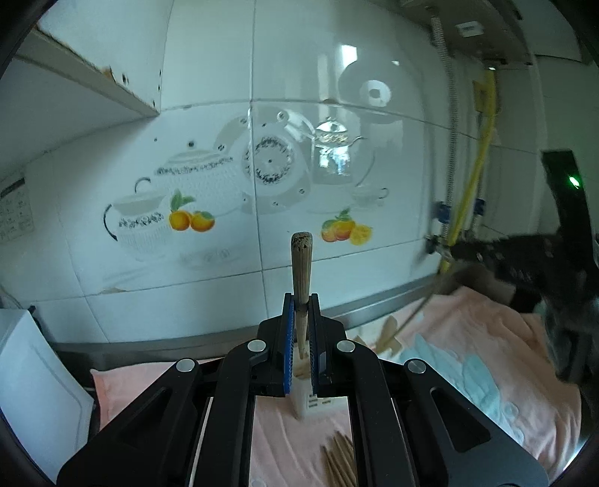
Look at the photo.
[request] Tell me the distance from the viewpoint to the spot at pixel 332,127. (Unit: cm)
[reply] approx. 31.1 cm
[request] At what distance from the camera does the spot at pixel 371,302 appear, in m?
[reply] approx. 0.448 m
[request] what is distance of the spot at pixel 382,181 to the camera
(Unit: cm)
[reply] approx. 37.4 cm
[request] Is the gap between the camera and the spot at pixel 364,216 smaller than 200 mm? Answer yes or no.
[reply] no
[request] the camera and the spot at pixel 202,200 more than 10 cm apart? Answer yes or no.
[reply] yes
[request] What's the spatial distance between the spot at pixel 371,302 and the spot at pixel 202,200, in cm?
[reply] approx. 36.6 cm
